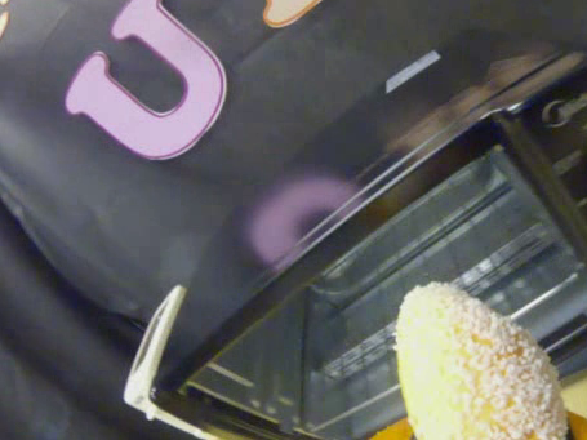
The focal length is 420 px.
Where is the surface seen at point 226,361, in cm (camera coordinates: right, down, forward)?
(-5.7, 11.0, 29.1)

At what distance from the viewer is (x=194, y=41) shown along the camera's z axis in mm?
616

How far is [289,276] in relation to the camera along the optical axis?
0.183m

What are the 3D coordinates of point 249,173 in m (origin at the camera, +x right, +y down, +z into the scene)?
(-0.081, -0.090, 0.740)

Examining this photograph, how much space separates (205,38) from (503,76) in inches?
22.65

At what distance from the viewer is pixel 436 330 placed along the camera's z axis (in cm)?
10.5

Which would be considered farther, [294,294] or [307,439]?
[307,439]

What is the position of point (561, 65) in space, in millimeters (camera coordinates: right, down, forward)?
(93, -71, 127)

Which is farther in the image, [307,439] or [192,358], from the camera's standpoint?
[307,439]

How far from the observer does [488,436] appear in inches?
3.35

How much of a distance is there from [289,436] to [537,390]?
238 mm

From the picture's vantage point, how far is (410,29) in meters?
0.559

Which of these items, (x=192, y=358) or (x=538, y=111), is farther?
(x=192, y=358)

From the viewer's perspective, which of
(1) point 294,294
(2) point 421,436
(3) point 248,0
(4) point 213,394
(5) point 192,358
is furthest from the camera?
(3) point 248,0

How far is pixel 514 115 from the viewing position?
13.0 centimetres

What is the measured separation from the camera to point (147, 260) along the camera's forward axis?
876 millimetres

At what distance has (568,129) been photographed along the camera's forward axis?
0.418 ft

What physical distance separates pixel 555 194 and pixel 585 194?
1.4 centimetres

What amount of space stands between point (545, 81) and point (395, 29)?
512 millimetres

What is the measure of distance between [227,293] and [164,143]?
1.877ft

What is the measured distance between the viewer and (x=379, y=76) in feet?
2.004

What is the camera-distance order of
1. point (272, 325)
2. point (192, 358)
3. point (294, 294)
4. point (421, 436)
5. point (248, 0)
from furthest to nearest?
point (248, 0)
point (272, 325)
point (192, 358)
point (294, 294)
point (421, 436)

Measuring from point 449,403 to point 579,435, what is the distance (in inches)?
1.79
